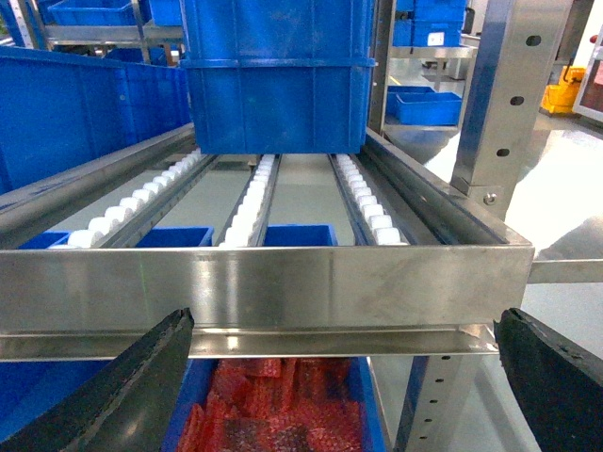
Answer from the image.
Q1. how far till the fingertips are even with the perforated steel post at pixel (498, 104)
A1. 279 millimetres.

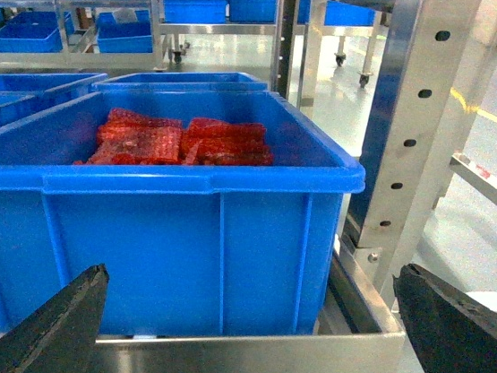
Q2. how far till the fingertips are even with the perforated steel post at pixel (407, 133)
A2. 251 millimetres.

